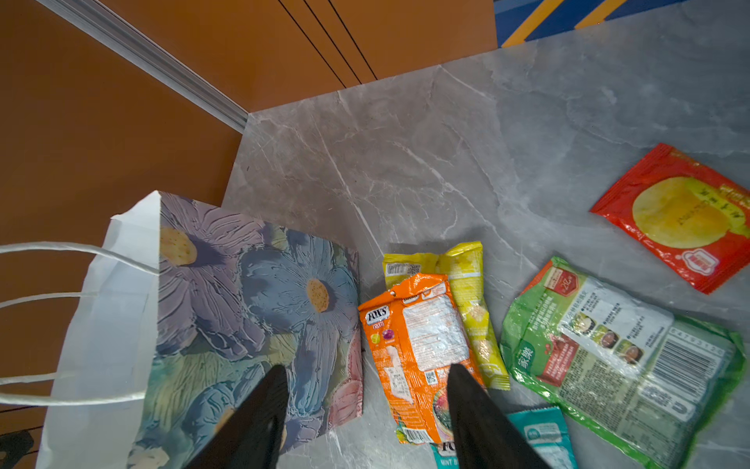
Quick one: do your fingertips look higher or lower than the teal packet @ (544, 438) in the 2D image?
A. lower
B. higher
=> B
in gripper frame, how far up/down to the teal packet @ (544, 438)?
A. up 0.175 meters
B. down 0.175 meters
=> B
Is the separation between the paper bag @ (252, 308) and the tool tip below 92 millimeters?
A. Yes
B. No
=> B
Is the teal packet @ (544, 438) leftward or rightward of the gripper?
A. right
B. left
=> A
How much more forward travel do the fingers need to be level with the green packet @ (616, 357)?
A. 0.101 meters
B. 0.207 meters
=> A
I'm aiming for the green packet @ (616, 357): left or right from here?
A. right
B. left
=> A
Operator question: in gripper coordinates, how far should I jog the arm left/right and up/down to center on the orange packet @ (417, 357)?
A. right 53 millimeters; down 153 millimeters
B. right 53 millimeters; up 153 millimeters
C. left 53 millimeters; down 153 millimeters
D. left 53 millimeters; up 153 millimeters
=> A
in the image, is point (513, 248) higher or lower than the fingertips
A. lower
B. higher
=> B
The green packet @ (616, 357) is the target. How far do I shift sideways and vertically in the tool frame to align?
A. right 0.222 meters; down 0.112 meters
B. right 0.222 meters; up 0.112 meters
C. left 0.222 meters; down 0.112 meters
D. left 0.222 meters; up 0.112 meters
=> A
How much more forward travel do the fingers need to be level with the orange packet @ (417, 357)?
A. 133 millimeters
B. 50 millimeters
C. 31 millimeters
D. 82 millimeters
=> A
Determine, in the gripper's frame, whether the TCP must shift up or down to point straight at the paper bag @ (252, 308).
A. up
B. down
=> B
